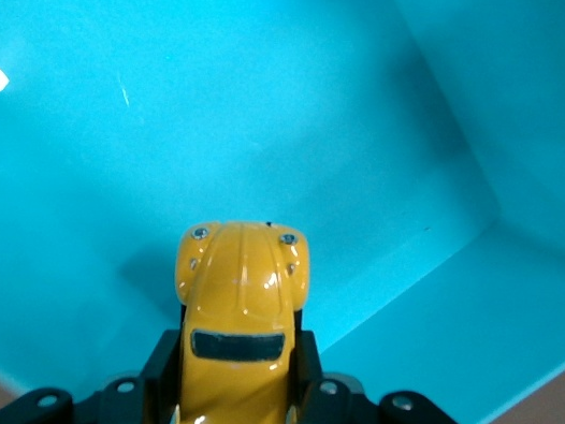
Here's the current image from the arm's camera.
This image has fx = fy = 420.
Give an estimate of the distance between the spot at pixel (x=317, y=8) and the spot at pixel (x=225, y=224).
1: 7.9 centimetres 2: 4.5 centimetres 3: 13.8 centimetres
3
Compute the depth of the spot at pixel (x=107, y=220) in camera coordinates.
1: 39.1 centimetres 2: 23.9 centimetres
2
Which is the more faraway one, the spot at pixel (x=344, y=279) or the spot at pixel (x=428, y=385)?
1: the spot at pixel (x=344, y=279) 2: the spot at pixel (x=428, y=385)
1
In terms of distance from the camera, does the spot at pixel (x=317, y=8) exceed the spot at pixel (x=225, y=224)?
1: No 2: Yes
2
